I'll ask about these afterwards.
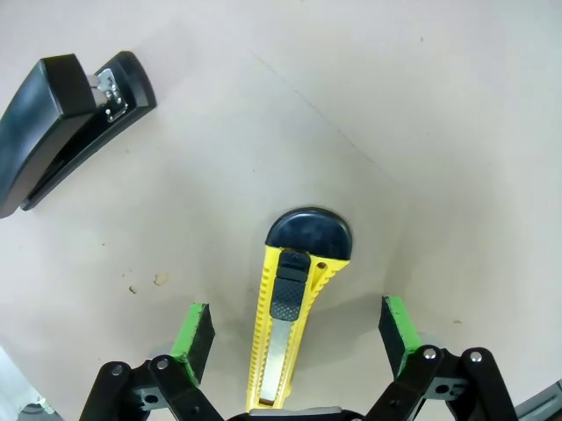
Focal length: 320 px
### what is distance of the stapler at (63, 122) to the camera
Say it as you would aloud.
nine centimetres

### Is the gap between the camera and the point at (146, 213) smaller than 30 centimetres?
yes

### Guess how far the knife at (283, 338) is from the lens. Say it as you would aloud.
fifteen centimetres

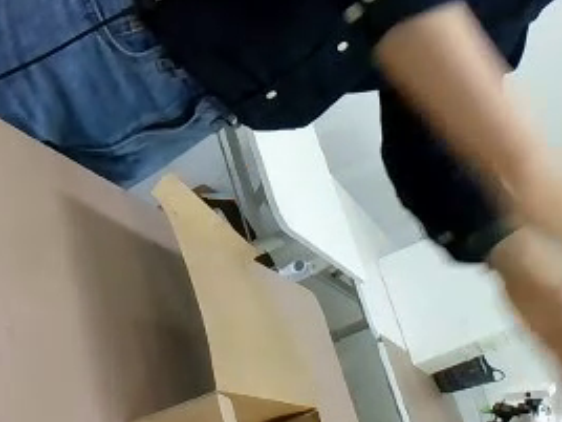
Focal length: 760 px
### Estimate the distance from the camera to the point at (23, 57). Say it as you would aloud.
seventy-one centimetres

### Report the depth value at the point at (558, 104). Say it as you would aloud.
three hundred five centimetres

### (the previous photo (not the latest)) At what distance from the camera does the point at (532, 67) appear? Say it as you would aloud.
ten centimetres

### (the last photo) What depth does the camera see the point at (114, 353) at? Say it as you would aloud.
sixty-one centimetres

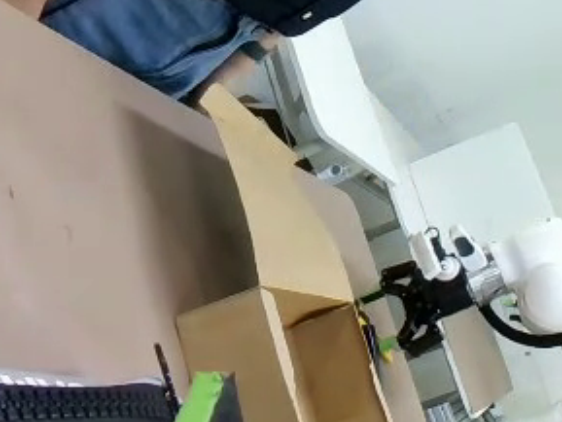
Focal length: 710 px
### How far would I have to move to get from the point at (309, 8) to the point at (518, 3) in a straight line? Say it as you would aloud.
two hundred twenty-four centimetres

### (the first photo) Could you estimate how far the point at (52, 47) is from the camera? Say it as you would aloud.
thirteen centimetres

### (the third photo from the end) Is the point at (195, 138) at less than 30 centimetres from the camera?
yes

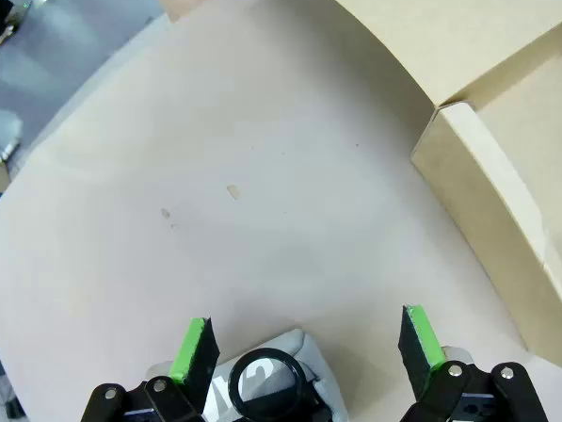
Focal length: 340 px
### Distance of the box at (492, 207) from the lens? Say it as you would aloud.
sixteen centimetres

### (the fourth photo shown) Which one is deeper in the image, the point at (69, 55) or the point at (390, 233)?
the point at (69, 55)

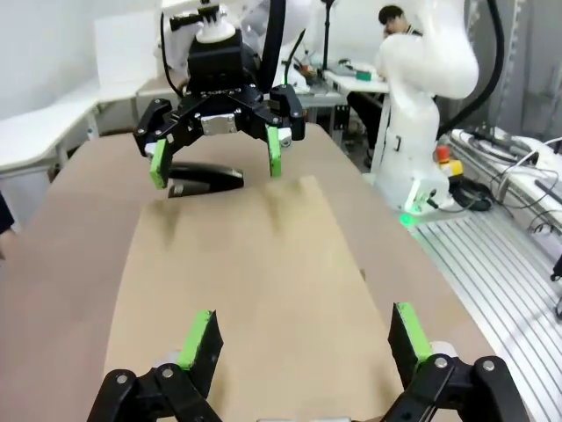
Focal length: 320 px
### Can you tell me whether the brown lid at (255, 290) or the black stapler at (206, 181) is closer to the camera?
the brown lid

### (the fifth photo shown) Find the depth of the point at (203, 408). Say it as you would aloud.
eight centimetres

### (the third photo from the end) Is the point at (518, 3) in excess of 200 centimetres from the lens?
yes

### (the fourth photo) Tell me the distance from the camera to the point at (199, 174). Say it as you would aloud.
twenty-seven centimetres

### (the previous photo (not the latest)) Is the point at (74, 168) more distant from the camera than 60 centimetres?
no

